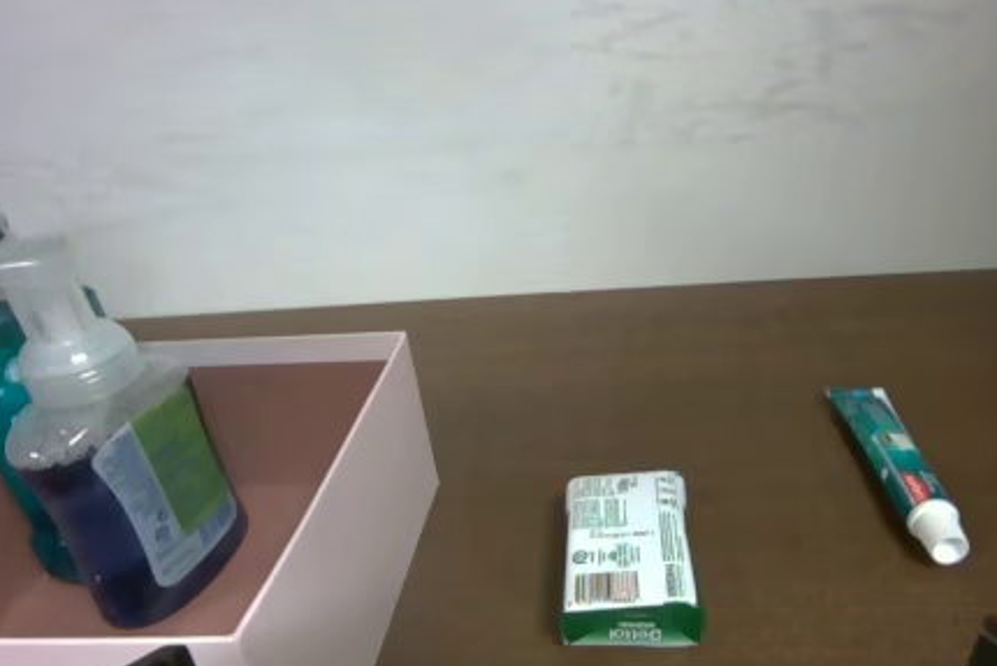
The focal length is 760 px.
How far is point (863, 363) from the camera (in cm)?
48.5
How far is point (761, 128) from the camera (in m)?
0.547
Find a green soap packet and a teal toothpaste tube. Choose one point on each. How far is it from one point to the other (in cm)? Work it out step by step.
Green soap packet: pixel (629, 565), depth ≈ 30.8 cm
Teal toothpaste tube: pixel (919, 495), depth ≈ 34.1 cm
Offset in the image plane ≈ 13.7 cm
Depth offset = 34.1 − 30.8 = 3.3 cm
Distance = √(offset in the image plane² + depth offset²) = √(13.7² + 3.3²) = 14.1 cm
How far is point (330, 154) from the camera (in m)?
0.577
